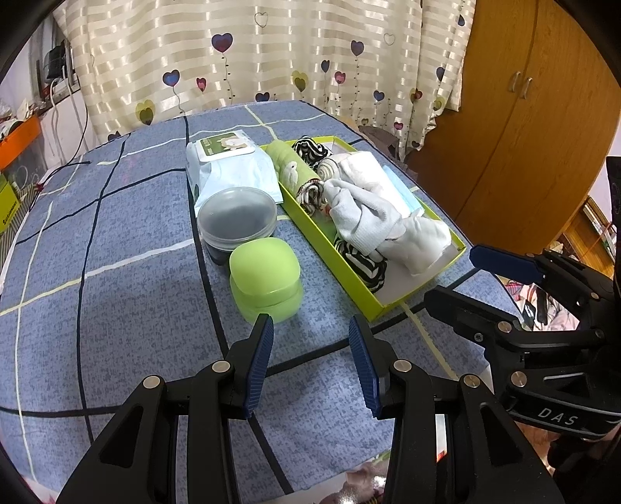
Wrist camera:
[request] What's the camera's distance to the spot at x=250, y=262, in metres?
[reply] 0.163 metres
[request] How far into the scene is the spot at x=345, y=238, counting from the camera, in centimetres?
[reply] 21.6 centimetres
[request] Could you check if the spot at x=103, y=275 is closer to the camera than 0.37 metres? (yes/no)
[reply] yes
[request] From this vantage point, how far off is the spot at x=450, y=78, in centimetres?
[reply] 61.5 centimetres
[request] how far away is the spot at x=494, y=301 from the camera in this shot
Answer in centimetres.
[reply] 23.2 centimetres
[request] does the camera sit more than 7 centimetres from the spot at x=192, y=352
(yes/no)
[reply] yes
